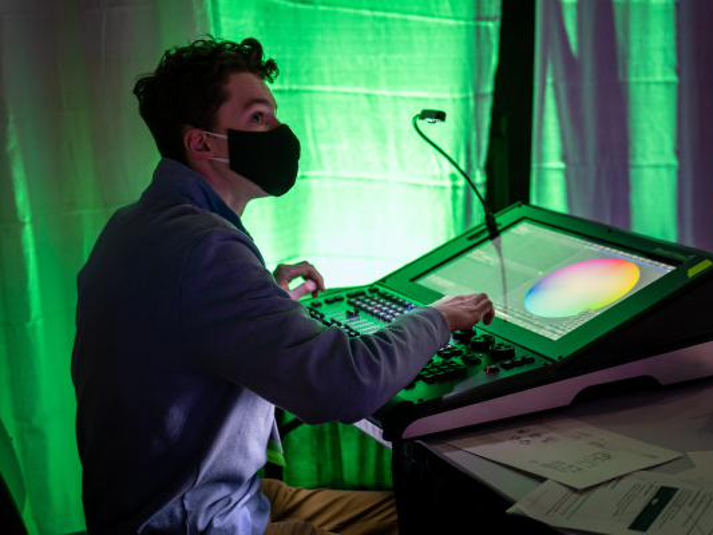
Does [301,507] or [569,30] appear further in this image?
[569,30]

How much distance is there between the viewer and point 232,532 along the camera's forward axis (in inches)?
39.8

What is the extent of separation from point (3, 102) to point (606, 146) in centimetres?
164

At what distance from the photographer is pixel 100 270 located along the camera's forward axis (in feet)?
3.36

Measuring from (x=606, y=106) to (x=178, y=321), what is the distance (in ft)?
4.89

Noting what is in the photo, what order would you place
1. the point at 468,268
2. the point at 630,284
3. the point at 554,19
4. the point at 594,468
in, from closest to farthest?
the point at 594,468
the point at 630,284
the point at 468,268
the point at 554,19

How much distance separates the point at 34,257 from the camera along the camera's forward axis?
5.59 feet

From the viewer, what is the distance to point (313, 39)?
1.83m

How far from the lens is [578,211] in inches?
77.8

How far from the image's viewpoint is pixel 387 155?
1.94 m

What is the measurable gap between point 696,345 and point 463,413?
47 centimetres

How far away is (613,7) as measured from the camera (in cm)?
183

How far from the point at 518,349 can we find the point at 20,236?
1.28 m

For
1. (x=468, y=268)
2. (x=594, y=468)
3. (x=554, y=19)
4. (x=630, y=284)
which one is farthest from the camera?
(x=554, y=19)

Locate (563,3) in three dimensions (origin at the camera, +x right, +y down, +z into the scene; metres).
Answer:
(0.59, -0.75, 1.84)

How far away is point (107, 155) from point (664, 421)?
1.44 m

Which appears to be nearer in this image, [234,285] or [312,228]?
[234,285]

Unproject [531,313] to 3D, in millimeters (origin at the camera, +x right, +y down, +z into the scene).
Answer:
(334, 88, 1236)

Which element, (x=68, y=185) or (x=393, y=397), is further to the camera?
(x=68, y=185)

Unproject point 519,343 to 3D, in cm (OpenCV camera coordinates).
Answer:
(29, 13, 116)

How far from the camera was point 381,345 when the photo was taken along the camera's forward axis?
0.96 meters

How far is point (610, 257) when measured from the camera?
128 cm

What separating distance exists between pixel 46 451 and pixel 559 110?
5.73 ft
